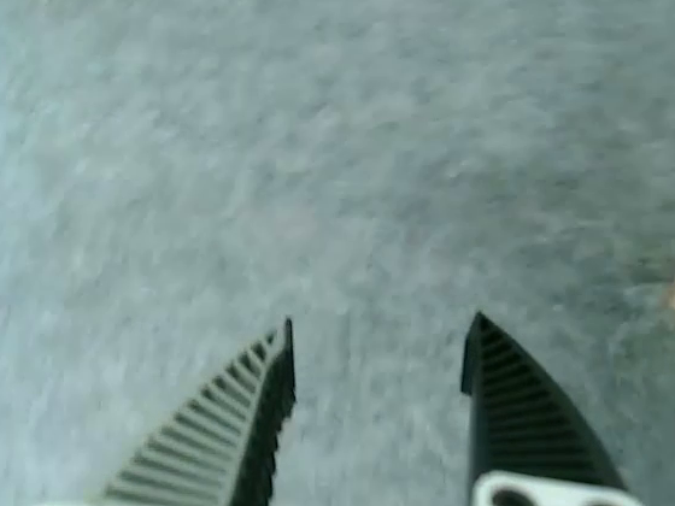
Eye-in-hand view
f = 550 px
(1) What is the distance between point (217, 423) and point (131, 331), measured point to point? Measure in millimeters.
Solution: 170 mm.
(2) Estimate depth: point (592, 165). Measure in millimeters.
Solution: 236 mm.
(3) Estimate the real-world distance between point (403, 264) and point (397, 166). Measure in millimeters.
Solution: 42 mm.
(4) Kindly provide the distance between point (317, 235) and point (440, 283). Measure in millimeters.
Solution: 56 mm.
(5) I'm trying to tell which is farther from the camera, point (397, 166) or point (217, 423).
Solution: Point (397, 166).
(6) Point (317, 235) is how far from the camera? Measure in millimeters.
Solution: 234 mm.
(7) what is distance of point (131, 331) to the camera
Measure in millimeters.
Solution: 247 mm.
(8) what depth is point (403, 264) at
Measure in millimeters.
Solution: 234 mm.
